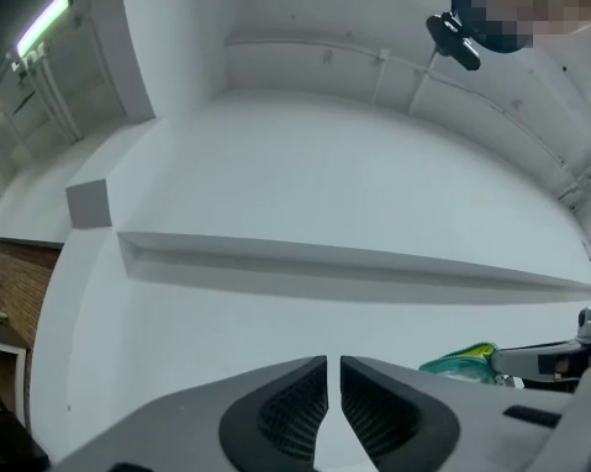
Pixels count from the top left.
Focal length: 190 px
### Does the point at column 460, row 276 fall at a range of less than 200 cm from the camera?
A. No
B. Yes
B. Yes

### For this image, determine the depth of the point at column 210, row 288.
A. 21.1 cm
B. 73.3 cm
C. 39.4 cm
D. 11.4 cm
B. 73.3 cm

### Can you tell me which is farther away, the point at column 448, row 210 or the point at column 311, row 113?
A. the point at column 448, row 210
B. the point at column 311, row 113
B. the point at column 311, row 113

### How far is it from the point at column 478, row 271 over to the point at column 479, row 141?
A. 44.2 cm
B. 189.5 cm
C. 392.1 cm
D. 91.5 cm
B. 189.5 cm

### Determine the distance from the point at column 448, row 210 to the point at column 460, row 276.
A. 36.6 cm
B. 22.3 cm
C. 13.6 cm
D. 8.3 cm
A. 36.6 cm

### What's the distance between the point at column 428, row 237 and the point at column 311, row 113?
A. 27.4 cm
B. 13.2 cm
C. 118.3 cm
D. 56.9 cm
C. 118.3 cm

